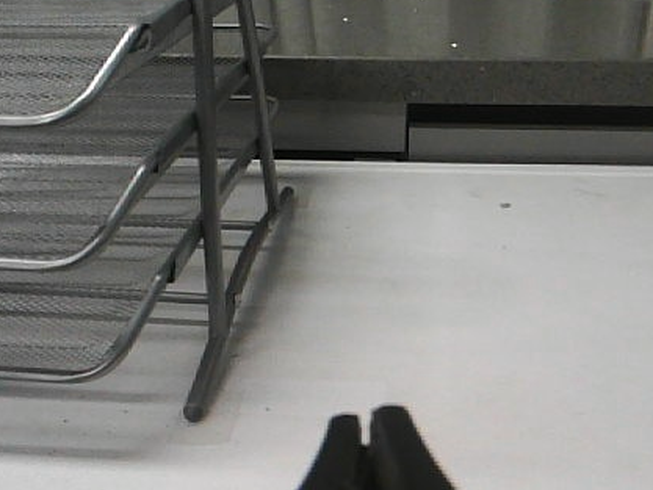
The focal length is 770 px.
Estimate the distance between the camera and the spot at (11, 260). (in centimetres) 34
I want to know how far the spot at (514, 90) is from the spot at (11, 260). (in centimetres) 45
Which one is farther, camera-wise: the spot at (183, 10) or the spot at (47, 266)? spot at (183, 10)
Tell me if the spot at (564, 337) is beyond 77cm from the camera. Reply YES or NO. NO
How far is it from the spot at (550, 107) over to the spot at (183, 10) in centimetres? 38
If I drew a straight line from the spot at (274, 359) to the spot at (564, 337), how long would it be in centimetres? 17
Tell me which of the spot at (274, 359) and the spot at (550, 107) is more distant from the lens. spot at (550, 107)
